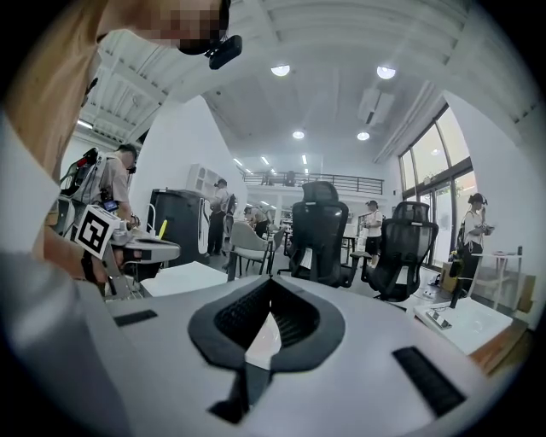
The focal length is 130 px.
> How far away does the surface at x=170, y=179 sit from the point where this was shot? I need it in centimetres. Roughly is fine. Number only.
206
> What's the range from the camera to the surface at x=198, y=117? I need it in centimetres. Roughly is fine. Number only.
233
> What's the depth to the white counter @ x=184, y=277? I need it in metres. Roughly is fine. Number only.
0.56
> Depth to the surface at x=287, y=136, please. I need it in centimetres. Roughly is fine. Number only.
541
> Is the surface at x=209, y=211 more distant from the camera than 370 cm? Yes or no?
No
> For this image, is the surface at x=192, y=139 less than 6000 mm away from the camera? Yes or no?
Yes
